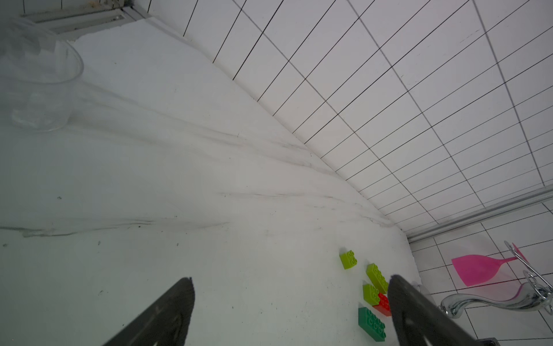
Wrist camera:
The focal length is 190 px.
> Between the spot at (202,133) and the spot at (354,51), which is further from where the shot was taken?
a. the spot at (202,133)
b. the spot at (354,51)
b.
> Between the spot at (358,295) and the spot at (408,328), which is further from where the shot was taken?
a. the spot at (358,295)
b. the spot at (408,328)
a.
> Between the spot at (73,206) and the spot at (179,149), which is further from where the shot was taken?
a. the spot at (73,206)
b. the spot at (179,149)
b.
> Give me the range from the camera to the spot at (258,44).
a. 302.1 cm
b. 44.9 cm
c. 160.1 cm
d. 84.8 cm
b.
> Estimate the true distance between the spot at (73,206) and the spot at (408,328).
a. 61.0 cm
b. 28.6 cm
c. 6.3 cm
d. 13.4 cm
b.
